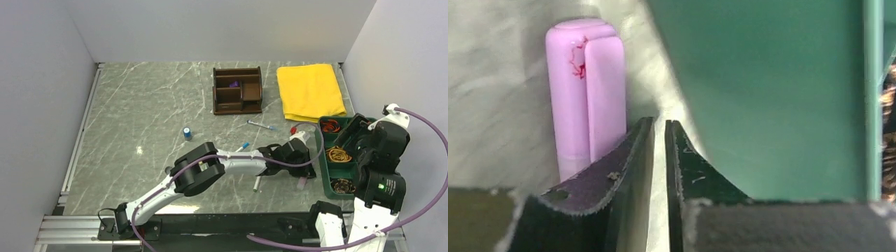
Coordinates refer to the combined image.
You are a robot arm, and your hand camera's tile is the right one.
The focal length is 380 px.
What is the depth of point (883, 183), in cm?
19.5
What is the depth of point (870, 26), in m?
0.086
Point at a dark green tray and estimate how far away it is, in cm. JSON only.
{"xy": [772, 12], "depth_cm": 10.3}
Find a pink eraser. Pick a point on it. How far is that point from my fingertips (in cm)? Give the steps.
Where the fingertips would meet: at (658, 126), depth ≈ 14.9 cm
Pink eraser: at (583, 95), depth ≈ 11.3 cm
Forward = object depth − fingertip depth = 11.3 − 14.9 = -3.6 cm
Right of the fingertips ≈ -2.1 cm
Down from the fingertips ≈ -1.4 cm
Straight-line distance = √(forward² + right² + down²) = √((-3.6)² + (-2.1)² + (-1.4)²) = 4.4 cm
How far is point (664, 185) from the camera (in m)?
0.171
